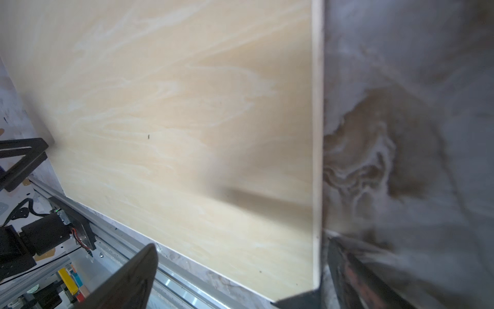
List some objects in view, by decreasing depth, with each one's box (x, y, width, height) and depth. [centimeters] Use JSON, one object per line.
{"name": "yellow block", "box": [58, 268, 20, 27], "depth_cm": 66.6}
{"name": "light wooden board", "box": [0, 0, 322, 301], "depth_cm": 11.2}

